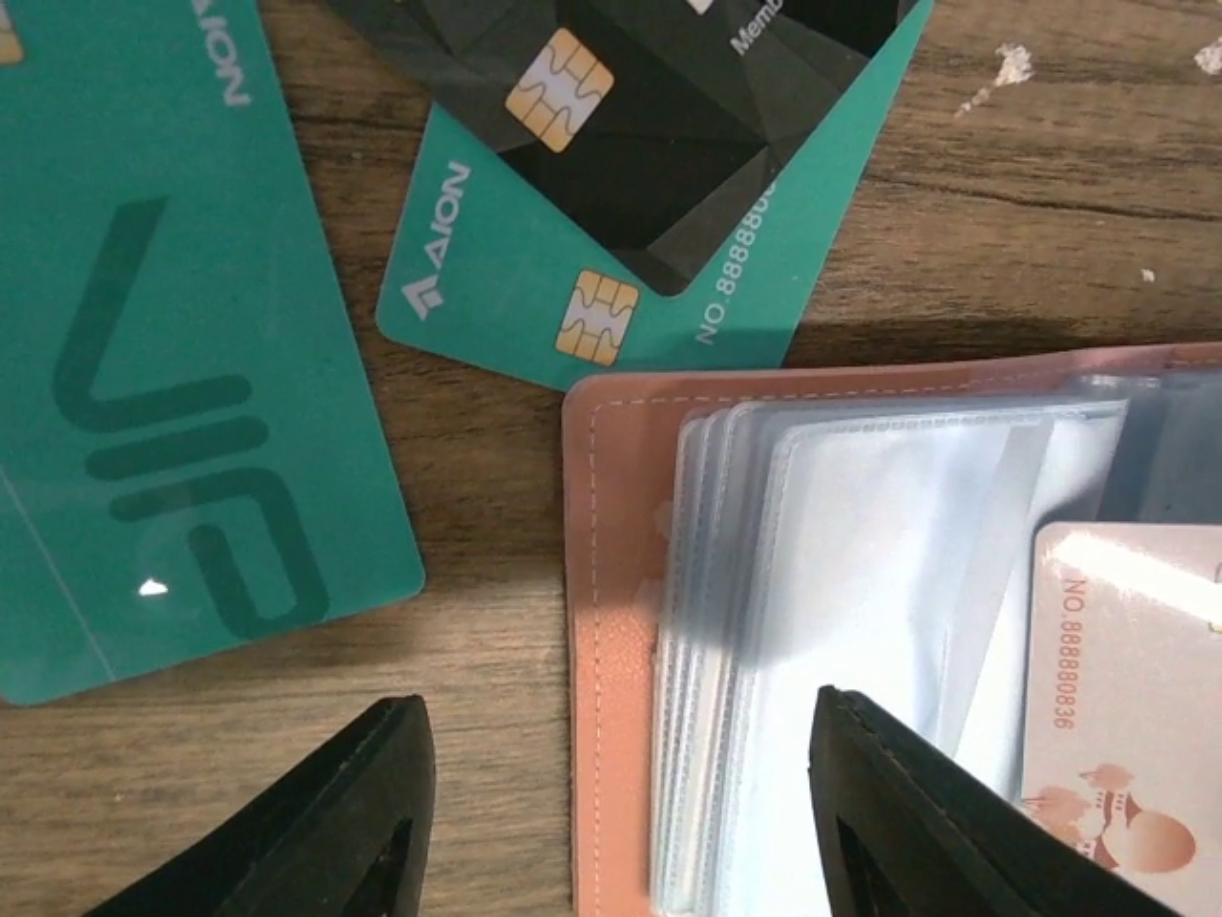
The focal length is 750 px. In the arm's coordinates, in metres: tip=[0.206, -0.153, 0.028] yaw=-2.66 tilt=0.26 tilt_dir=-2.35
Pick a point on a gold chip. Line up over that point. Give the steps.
Gold chip: pixel (566, 81)
Where the gripper would land: (589, 647)
Gap right in the picture ~ -0.001 m
Gap up in the picture ~ 0.077 m
Picture right, in the arm's axes = (cos(yaw), sin(yaw)) = (cos(-2.66), sin(-2.66)) = (-0.886, -0.463)
Picture up, in the arm's axes = (-sin(yaw), cos(yaw)) = (0.463, -0.886)
Move = gap right * picture right + gap up * picture up = -0.001 * (-0.886, -0.463) + 0.077 * (0.463, -0.886) = (0.037, -0.068) m
Target = tip + move = (0.206, -0.153) + (0.037, -0.068) = (0.243, -0.221) m
Distance to move = sqrt(0.037**2 + (-0.068)**2) = 0.077 m
Lined up already (within 0.02 m)? 0.077 >= 0.02, so no
